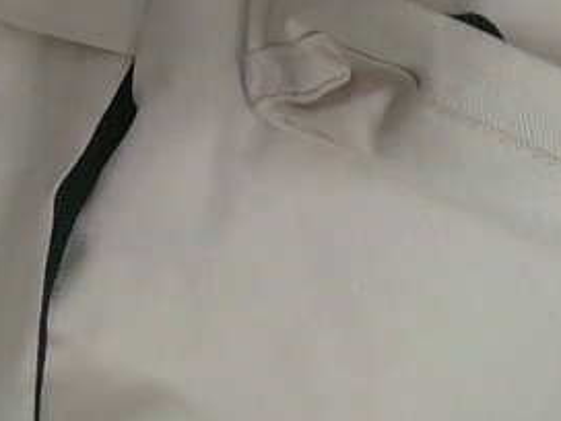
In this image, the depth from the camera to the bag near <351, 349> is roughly 0.23m.
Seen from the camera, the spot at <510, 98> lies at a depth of 0.21m.
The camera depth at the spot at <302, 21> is 0.21m.
